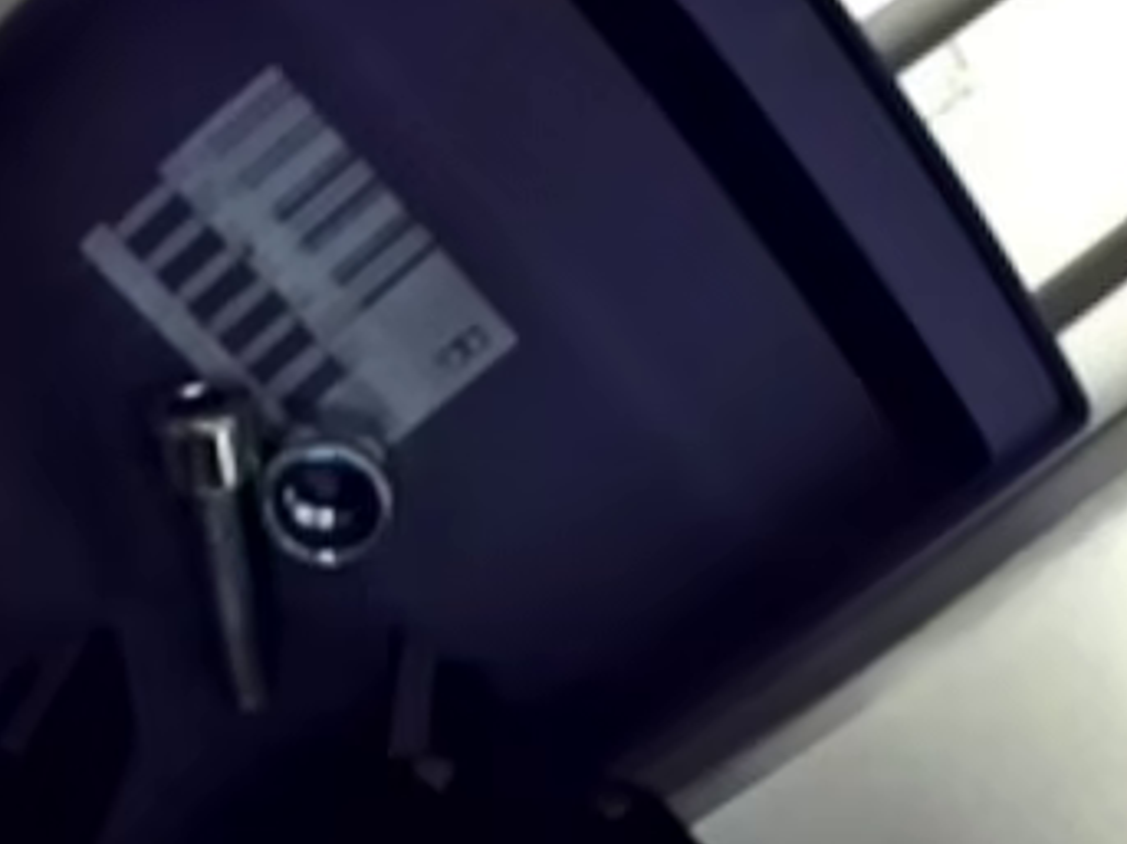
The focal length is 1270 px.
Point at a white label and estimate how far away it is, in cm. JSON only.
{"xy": [274, 264], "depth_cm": 16.2}
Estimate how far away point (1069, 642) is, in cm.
19.4
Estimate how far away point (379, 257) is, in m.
0.16
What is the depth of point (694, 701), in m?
0.18
